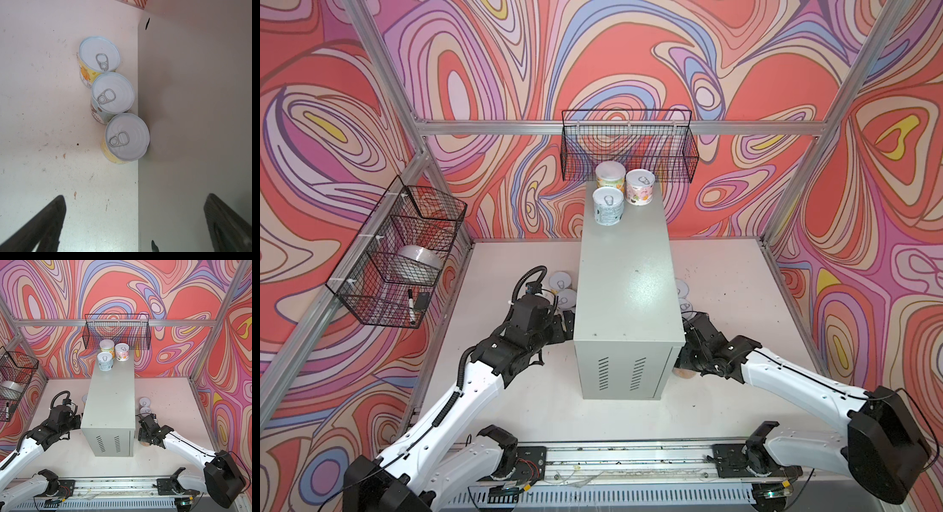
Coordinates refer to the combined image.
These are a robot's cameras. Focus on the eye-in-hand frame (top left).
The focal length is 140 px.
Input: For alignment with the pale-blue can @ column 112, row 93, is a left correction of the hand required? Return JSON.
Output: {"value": true}
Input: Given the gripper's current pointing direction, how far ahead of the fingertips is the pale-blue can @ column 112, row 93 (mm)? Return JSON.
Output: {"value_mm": 178}
